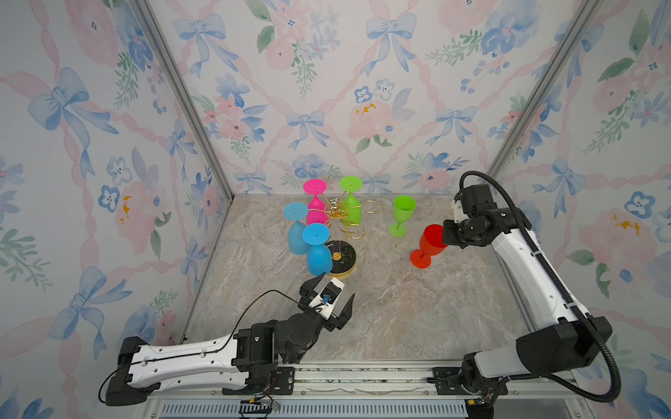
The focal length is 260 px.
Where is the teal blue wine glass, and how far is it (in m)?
(296, 212), 0.773 m
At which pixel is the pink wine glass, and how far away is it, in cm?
(318, 212), 77.2 cm
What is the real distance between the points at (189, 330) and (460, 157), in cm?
122.0
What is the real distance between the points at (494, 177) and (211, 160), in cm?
120.9
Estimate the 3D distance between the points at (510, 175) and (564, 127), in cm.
27.7
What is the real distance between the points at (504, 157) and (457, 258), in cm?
45.6
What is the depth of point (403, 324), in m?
0.86
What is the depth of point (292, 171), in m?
1.17
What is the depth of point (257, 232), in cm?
110.5
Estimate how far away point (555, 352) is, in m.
0.41
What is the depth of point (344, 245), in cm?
104.4
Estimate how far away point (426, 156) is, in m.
1.11
